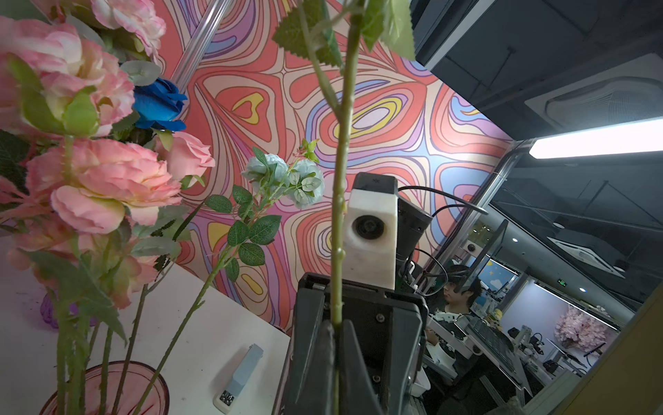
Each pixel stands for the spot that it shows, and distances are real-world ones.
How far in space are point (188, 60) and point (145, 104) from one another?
0.69 meters

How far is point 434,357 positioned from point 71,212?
4.934 ft

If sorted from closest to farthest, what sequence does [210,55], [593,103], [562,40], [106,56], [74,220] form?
[74,220] < [106,56] < [210,55] < [593,103] < [562,40]

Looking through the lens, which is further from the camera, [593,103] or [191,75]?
[593,103]

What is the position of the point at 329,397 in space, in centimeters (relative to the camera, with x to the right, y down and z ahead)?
(-0.1, 4.8, 6.1)

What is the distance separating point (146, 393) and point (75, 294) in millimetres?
178

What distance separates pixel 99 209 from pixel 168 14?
744mm

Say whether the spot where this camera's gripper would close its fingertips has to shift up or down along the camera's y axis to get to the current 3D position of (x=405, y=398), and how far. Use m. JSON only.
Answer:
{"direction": "down", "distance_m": 0.053}

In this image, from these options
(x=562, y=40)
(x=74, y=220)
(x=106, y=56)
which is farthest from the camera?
(x=562, y=40)

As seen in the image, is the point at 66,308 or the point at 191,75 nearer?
the point at 66,308

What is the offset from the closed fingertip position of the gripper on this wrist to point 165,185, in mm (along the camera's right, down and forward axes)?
(-117, -63, 67)

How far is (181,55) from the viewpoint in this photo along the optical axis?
708 millimetres

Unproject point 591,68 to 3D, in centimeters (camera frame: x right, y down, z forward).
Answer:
(198.0, -97.1, 177.8)

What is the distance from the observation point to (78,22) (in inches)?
6.05

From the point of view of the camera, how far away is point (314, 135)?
76.1cm

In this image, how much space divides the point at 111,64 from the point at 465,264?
2.980ft

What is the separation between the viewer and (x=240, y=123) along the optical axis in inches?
29.99

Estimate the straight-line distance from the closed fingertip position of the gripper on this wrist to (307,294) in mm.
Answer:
73

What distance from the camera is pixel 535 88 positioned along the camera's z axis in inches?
88.31

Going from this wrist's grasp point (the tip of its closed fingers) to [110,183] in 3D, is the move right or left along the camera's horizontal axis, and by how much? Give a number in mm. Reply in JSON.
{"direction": "left", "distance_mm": 124}

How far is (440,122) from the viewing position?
0.76 meters

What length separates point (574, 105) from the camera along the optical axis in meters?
2.00

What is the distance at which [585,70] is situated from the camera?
1817mm

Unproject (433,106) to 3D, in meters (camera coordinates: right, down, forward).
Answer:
(0.323, -0.294, 0.752)

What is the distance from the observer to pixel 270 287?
32.48 inches

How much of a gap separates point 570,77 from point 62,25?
9.559ft

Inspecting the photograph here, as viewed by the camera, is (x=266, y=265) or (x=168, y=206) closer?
(x=168, y=206)
